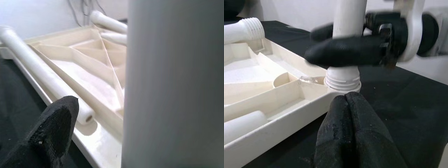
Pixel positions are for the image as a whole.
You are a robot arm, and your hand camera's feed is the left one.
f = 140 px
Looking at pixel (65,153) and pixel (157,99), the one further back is pixel (65,153).
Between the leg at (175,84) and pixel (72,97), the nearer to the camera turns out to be the leg at (175,84).
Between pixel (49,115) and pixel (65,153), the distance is 1 in.
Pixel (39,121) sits 3 in from the camera.
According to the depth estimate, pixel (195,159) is 2 in from the camera.
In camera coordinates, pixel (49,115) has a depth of 3 in.
